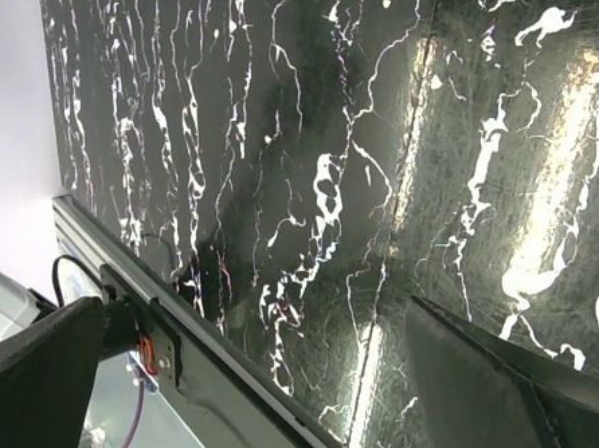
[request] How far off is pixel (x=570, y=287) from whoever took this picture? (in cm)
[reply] 22.9 cm.
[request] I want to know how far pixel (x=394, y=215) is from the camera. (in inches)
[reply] 11.5 in.
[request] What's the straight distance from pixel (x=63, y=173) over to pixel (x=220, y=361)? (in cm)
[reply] 40.6 cm.
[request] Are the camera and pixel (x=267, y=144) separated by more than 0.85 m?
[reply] Nope.
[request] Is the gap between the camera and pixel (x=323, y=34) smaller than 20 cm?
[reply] Nope.
